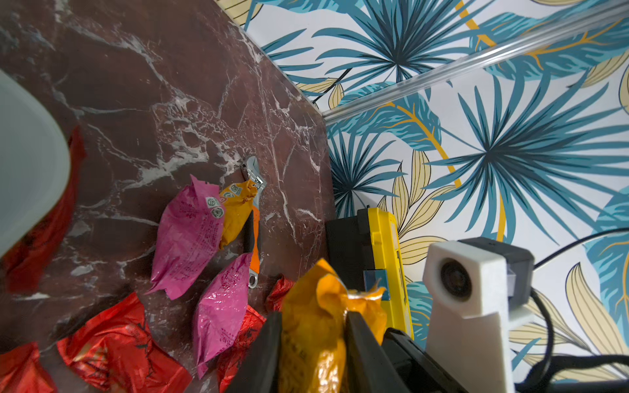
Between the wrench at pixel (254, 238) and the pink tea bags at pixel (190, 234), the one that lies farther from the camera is the wrench.
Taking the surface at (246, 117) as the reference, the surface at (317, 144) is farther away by 0.288 m.
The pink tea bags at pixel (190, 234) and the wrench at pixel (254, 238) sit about 0.127 m from each other.
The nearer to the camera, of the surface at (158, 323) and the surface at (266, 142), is the surface at (158, 323).
